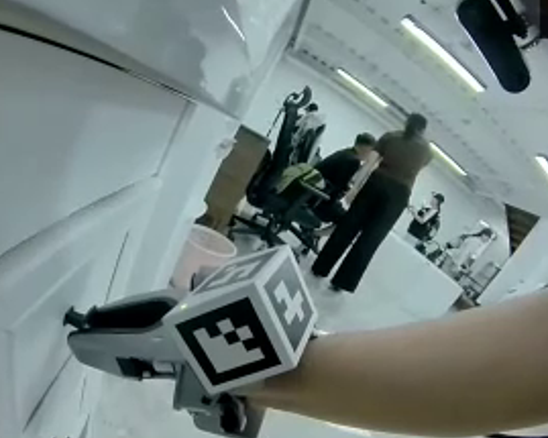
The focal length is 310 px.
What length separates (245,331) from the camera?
172 mm

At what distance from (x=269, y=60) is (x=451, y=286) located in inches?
192.17

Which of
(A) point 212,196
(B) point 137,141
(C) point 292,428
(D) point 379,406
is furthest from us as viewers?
(A) point 212,196

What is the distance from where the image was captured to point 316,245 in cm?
314.4

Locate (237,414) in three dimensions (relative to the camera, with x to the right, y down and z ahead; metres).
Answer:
(-0.033, 0.159, 0.221)

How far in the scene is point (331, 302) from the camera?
237.4cm

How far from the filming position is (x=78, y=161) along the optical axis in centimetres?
17.0

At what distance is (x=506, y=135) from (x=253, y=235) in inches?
179.45

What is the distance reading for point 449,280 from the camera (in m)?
3.56

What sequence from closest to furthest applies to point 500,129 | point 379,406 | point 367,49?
point 379,406
point 500,129
point 367,49

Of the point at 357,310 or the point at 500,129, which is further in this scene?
the point at 500,129

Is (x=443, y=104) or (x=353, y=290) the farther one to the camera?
(x=443, y=104)

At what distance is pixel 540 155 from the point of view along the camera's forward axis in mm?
3599

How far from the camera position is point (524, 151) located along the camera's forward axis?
4417mm

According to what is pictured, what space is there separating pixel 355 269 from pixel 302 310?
2.61 metres

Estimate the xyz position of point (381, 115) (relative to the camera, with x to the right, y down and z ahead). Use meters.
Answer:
(2.105, -2.151, 6.125)

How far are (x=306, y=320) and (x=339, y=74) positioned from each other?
6.62 m

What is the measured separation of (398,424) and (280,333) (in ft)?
0.39

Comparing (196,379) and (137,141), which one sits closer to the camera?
(196,379)

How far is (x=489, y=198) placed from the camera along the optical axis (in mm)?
5376

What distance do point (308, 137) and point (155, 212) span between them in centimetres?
230.5

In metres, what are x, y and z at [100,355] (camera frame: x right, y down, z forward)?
(-0.141, 0.101, 0.214)

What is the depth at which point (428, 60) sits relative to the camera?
411.6 centimetres
